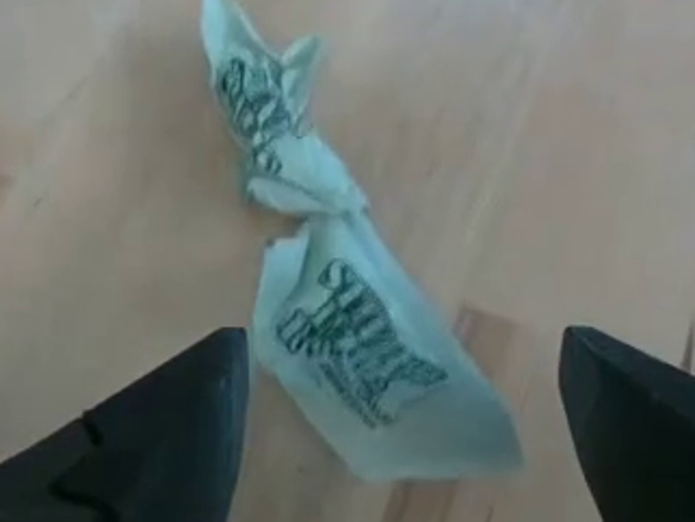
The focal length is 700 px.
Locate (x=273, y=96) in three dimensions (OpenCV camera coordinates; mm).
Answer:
(-14, -31, 134)

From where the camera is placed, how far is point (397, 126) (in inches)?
5.78

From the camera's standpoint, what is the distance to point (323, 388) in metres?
0.114

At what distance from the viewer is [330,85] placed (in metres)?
0.149

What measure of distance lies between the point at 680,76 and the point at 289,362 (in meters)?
0.113

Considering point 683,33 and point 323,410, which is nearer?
point 323,410

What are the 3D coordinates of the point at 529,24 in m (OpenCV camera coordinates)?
(0.042, -0.054, 0.160)

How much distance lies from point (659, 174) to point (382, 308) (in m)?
0.071

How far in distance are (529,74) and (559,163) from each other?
0.074 ft

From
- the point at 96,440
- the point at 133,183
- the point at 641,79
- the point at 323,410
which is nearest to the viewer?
the point at 96,440

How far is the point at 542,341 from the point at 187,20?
99mm

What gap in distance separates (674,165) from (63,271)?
126mm

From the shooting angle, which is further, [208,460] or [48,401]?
[48,401]

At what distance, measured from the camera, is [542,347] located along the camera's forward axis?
0.434 feet

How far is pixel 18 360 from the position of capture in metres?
0.122

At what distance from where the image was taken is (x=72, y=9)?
149 mm

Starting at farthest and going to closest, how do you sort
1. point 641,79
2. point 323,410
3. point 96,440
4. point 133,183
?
point 641,79
point 133,183
point 323,410
point 96,440

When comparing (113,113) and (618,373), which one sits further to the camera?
(113,113)

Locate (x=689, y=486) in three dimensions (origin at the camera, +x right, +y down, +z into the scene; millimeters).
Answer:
(37, 24, 75)

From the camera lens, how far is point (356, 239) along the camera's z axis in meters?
0.130

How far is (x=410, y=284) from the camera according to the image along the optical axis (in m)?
0.131

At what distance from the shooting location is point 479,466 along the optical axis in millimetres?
106

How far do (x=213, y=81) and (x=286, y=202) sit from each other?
2.9cm
